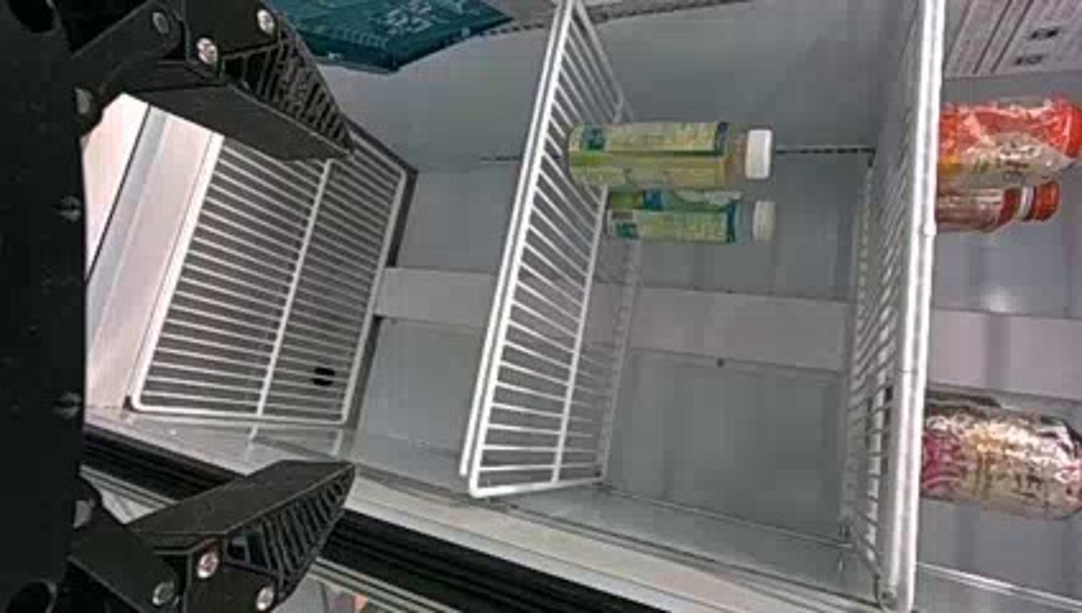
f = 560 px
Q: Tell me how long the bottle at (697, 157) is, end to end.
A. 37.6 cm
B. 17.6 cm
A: B
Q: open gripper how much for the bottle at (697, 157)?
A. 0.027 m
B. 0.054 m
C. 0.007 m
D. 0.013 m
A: B
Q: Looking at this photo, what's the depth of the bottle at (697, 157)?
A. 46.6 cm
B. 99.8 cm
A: A
